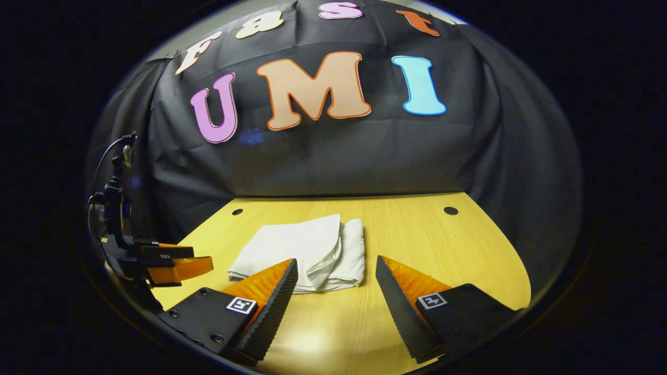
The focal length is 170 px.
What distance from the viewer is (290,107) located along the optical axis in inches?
20.09

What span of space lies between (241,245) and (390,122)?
681mm

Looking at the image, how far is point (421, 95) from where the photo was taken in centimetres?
44.1

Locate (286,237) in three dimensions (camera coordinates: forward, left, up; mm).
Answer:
(411, 126, -137)

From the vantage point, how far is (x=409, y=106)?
1.548ft

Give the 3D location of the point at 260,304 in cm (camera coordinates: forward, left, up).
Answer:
(7.1, 4.4, -7.7)

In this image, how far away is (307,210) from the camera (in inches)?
24.84

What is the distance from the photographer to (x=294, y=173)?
65.3cm

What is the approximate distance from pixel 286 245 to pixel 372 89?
2.008ft

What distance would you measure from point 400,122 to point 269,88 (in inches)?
19.70

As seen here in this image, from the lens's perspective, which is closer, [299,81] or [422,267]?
[422,267]

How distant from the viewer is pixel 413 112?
47.9cm

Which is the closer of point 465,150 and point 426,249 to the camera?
point 426,249

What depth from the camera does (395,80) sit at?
0.44 meters

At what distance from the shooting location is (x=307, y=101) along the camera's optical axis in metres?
0.50

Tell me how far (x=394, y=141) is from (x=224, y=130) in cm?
67.3

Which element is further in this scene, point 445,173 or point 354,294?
point 445,173

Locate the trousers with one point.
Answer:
(305, 253)
